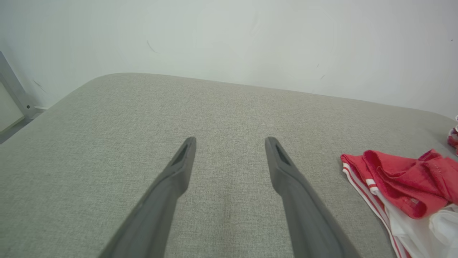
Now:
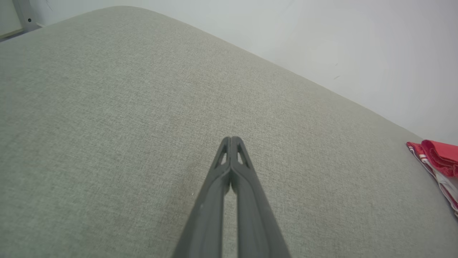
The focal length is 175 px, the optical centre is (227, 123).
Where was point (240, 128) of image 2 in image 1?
[221, 177]
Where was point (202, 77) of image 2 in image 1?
[177, 132]
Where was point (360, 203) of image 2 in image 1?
[368, 223]
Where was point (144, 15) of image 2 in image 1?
[119, 81]
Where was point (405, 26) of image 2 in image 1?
[371, 11]
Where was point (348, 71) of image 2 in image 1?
[331, 69]
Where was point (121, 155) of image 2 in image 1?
[103, 244]
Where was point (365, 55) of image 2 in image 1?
[343, 49]
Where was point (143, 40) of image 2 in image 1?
[118, 110]
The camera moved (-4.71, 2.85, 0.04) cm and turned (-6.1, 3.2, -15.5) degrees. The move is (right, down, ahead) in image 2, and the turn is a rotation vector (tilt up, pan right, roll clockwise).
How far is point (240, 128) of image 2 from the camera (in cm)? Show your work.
Same point in image 1: (221, 177)
Lens distortion: small
Corrected for the turn = (221, 177) rotated by (6.1, -3.2, 15.5) degrees = (200, 153)
Disparity in x = 200 - 240 = -40 px
Pixels from centre = 200 - 227 = -27 px
Depth = (focal length · move right - pixels from centre · move ahead) / disparity = (175 · (-4.71) - (-27) · 0.04) / (-40) = (-824.25 - (-1.08)) / (-40) = -823.17 / (-40) = 20.6 cm
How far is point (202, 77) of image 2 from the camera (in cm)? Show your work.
Same point in image 1: (177, 132)
Lens distortion: small
Corrected for the turn = (177, 132) rotated by (6.1, -3.2, 15.5) degrees = (168, 98)
Disparity in x = 168 - 202 = -34 px
Pixels from centre = 168 - 227 = -59 px
Depth = (focal length · move right - pixels from centre · move ahead) / disparity = (175 · (-4.71) - (-59) · 0.04) / (-34) = (-824.25 - (-2.36)) / (-34) = -821.89 / (-34) = 24.2 cm
